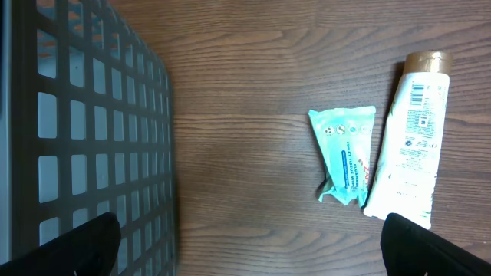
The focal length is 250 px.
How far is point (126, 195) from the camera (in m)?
0.221
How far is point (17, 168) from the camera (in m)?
0.118
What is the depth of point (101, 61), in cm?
19.3
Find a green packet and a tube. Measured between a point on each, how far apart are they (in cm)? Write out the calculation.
Green packet: at (341, 125), depth ≈ 31.5 cm
Tube: at (401, 195), depth ≈ 30.6 cm
Difference across the image ≈ 11.3 cm
Depth difference = 31.5 − 30.6 = 0.9 cm
Total distance = √(difference across the image² + depth difference²) = √(11.3² + 0.9²) = 11.3 cm
